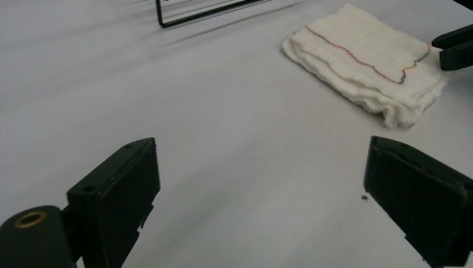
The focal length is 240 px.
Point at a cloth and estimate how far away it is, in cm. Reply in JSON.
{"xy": [364, 61], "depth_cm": 23.9}
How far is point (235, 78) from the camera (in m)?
0.220
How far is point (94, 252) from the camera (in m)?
0.062
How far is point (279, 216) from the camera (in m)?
0.158
